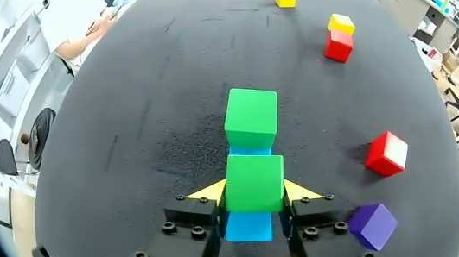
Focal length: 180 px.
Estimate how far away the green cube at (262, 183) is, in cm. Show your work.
Physical span ≈ 2.9 cm
Endpoints: (226, 183), (283, 183)
Span in pixels = 283 - 226 = 57 px
Distance = focal length × physical span / span in pixels = 180 × 2.9 / 57 = 9.2 cm
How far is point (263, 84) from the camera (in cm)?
19.6
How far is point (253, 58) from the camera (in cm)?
21.7
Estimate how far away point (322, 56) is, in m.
0.223
